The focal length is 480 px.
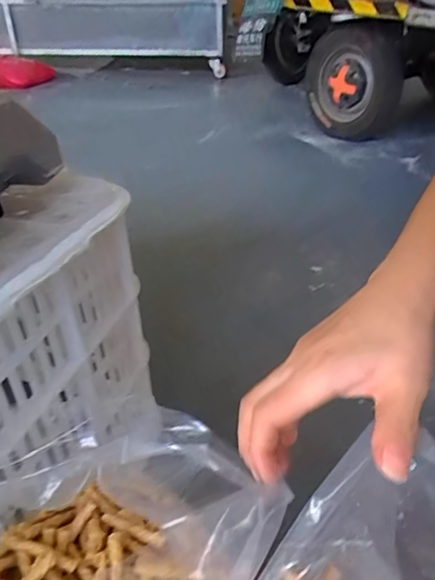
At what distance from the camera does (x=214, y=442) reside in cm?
31.3

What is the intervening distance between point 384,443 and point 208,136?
1.65 metres

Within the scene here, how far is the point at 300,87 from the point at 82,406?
7.585 feet

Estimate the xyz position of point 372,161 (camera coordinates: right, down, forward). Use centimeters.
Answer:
(48.9, -40.2, 151.7)

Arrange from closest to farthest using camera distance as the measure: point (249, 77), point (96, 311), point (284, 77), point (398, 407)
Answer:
point (398, 407) < point (96, 311) < point (284, 77) < point (249, 77)

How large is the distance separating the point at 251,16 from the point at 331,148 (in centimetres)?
108.9

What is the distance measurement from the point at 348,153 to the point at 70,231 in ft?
4.46

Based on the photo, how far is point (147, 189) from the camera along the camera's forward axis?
141.9 cm

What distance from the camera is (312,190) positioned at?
1.28 m

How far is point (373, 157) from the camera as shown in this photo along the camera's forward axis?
1.54m

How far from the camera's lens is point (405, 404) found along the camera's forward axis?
0.798ft

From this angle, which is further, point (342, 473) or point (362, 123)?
point (362, 123)

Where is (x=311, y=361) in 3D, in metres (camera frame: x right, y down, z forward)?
(0.053, 0.041, 0.270)

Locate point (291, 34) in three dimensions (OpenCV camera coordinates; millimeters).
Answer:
(359, -1228, 2357)

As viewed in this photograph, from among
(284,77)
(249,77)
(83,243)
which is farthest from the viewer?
(249,77)

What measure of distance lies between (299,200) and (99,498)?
100.4 centimetres

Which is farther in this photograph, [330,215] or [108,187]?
[330,215]

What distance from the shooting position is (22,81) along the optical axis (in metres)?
2.35

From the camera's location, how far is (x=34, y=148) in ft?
1.27

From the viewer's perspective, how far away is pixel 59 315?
0.38 metres

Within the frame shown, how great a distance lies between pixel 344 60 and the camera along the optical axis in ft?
5.06

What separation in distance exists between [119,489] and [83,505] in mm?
29
